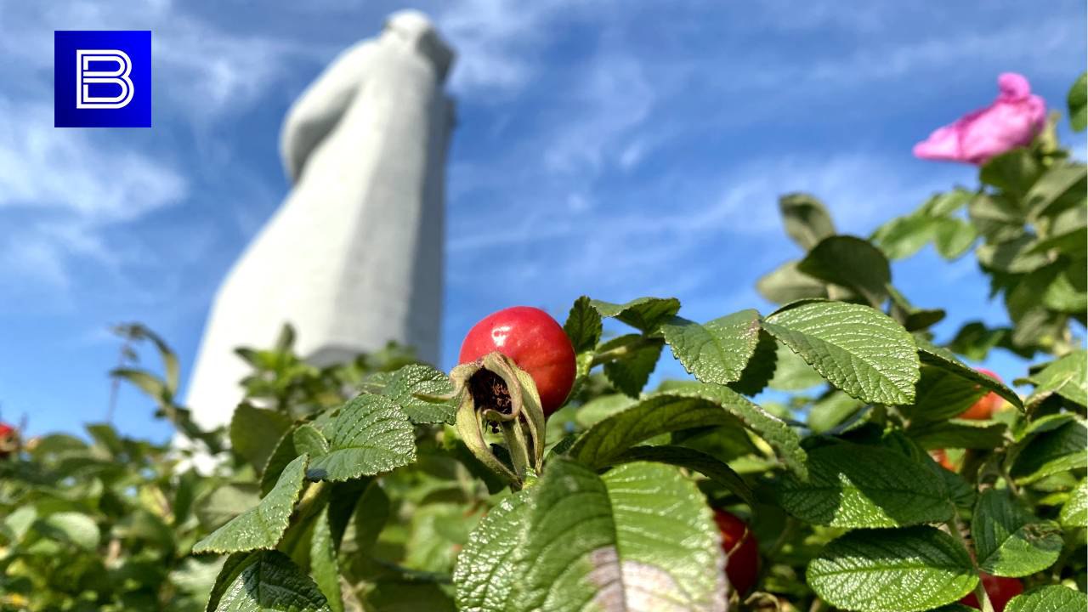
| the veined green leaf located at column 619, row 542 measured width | 3.5 cm |
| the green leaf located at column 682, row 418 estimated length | 4.3 cm |
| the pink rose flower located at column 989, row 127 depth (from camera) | 47.7 cm |
